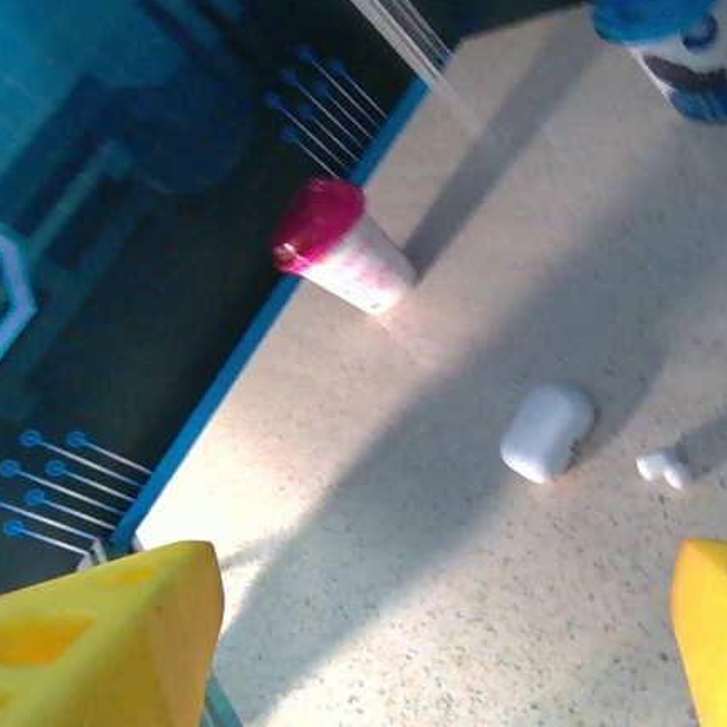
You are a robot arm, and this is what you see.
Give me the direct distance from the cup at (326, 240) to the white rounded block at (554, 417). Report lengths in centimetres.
25.3 centimetres
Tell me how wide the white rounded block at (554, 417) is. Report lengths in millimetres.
42 millimetres
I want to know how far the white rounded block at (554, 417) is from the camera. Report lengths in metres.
0.380 metres
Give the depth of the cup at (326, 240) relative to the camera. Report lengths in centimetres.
53.5 centimetres
